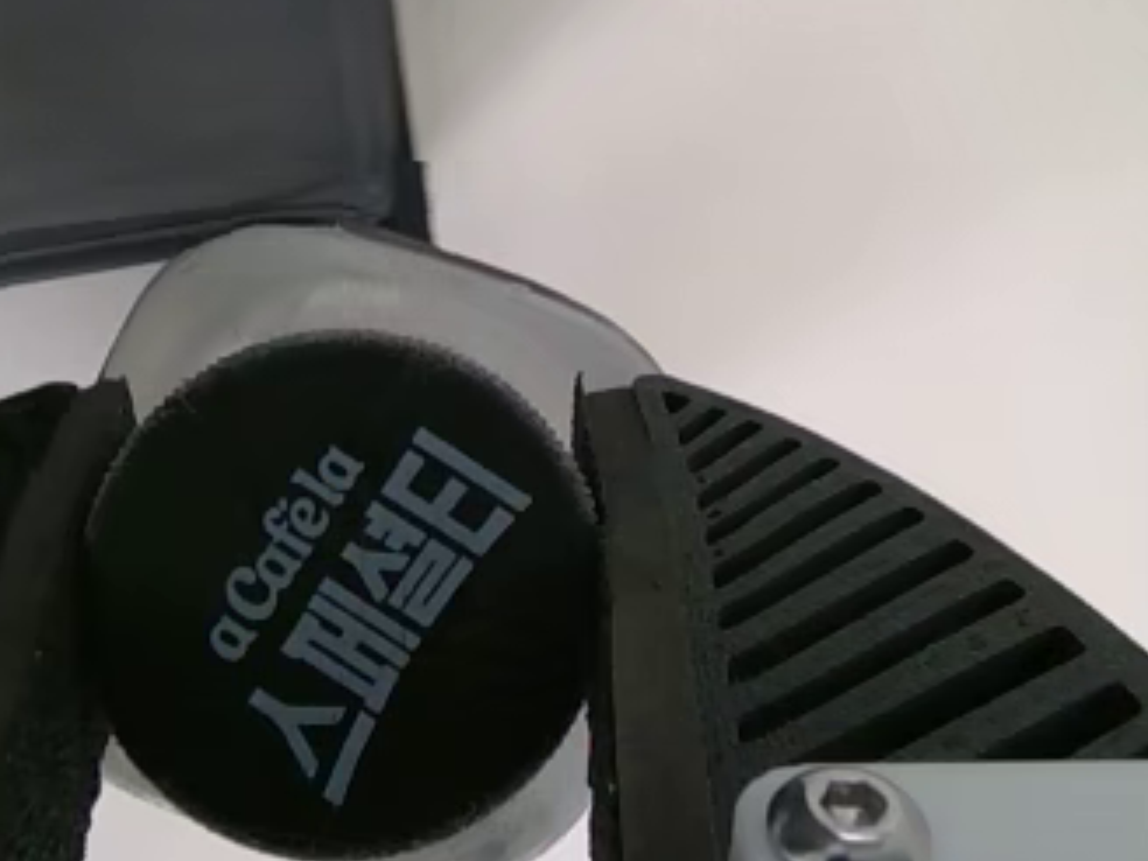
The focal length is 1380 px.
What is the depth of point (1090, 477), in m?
0.347
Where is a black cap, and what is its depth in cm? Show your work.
Location: (341, 540)
Edges: (341, 337), (341, 859)
Span in pixels = 859 - 337 = 522 px
Physical span ≈ 3.7 cm
Depth = focal length · physical span / span in pixels = 1380 · 3.7 / 522 = 9.8 cm
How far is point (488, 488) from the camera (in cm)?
9.5
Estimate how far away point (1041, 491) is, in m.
0.346
